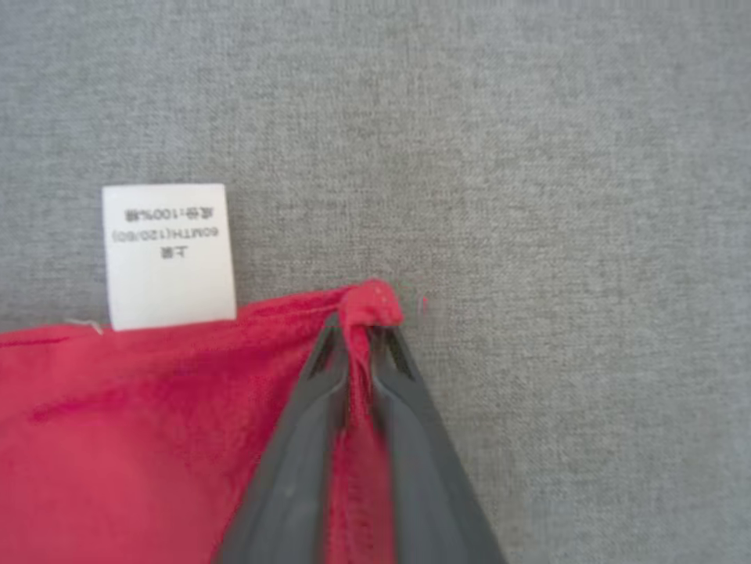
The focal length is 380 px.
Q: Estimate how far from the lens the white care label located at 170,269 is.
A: 10 cm
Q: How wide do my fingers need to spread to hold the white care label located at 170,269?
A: 3 cm
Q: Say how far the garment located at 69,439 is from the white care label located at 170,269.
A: 5 cm
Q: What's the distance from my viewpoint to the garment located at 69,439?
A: 10 cm
